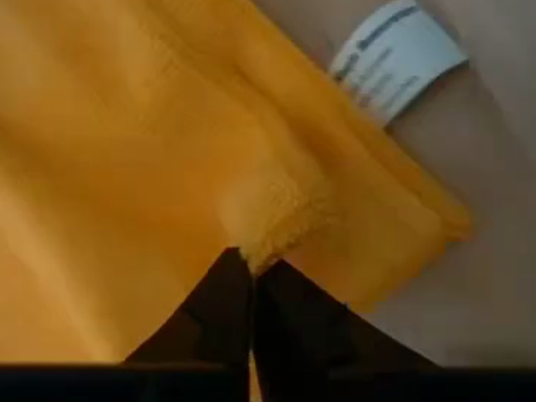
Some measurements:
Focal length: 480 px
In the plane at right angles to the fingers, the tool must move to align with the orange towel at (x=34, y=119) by 2.6 inches left and 1.0 inches up.
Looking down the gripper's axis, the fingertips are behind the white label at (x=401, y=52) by 0.6 inches.
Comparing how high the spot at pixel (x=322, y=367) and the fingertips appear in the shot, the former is lower.
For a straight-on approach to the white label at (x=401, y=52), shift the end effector 1.3 inches right and 1.9 inches up.
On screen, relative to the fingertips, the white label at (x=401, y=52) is higher.
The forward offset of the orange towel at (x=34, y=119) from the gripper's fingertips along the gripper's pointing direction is 2.1 inches.
